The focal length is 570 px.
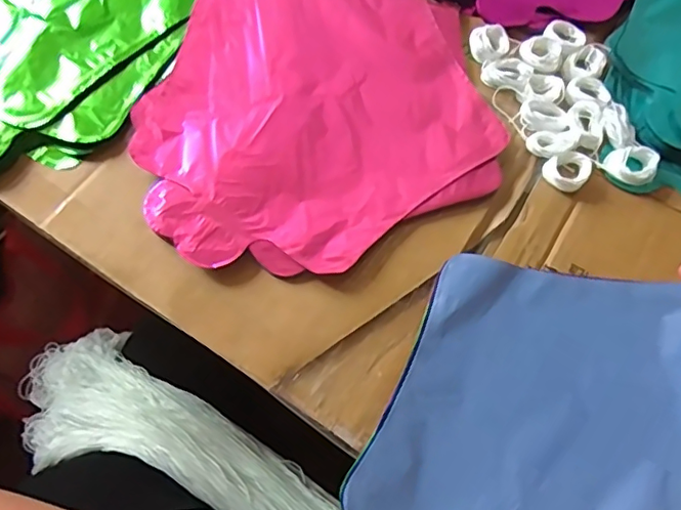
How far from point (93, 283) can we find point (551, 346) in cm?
64.6

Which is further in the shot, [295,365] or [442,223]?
[442,223]

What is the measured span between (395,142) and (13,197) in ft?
0.82

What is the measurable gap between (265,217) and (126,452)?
0.809 ft

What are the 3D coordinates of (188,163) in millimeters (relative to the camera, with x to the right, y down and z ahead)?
(-97, -59, 368)

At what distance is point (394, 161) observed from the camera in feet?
1.26

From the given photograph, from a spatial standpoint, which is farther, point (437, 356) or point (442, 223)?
point (442, 223)

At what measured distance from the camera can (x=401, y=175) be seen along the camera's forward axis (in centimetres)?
37.9

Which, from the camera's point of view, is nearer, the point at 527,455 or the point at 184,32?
the point at 527,455

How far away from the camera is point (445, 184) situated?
0.37 meters

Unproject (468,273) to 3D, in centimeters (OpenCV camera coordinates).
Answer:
(7.8, 1.1, 34.6)

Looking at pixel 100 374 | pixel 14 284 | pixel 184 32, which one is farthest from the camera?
pixel 14 284

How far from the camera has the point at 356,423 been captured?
0.33 m

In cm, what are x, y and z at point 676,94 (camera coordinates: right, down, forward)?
(24.4, -11.6, 40.8)

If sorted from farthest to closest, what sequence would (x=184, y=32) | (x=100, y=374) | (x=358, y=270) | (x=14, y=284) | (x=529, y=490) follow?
(x=14, y=284)
(x=100, y=374)
(x=184, y=32)
(x=358, y=270)
(x=529, y=490)

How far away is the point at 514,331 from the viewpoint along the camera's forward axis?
338 mm

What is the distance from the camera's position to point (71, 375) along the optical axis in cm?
54.3

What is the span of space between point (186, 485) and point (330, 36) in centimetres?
36.8

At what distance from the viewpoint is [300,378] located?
333mm

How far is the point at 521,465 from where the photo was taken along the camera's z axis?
0.32 meters

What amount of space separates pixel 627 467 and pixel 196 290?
0.26m

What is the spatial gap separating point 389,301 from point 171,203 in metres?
0.15

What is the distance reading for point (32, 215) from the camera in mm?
363
